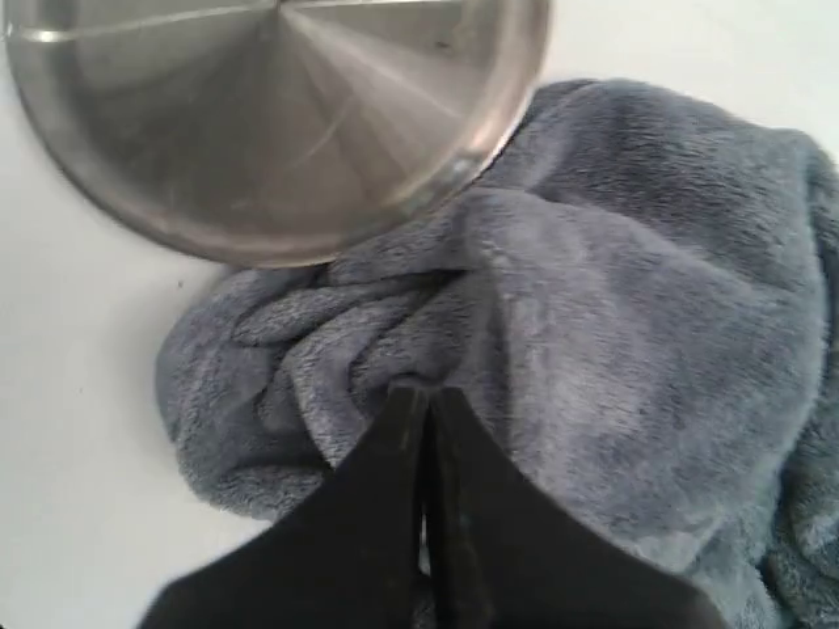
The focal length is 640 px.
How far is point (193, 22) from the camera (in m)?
0.31
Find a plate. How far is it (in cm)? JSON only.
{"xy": [264, 118], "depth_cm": 30.8}
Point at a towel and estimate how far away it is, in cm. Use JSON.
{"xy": [629, 290], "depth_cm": 20.5}
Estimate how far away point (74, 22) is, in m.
0.32
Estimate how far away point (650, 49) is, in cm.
28.9
